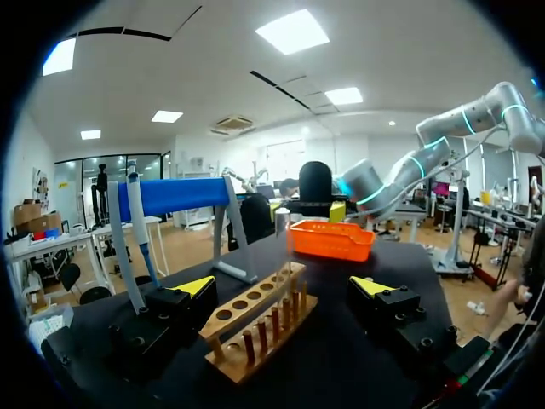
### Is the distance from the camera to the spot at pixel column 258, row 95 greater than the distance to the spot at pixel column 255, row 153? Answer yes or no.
No.

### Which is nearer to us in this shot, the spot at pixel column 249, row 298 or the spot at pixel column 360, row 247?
The spot at pixel column 249, row 298.

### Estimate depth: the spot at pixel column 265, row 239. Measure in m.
0.794 meters.

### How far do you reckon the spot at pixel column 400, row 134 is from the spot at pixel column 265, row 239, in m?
5.269 meters.

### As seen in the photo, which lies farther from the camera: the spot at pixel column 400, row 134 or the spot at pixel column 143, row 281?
The spot at pixel column 400, row 134.

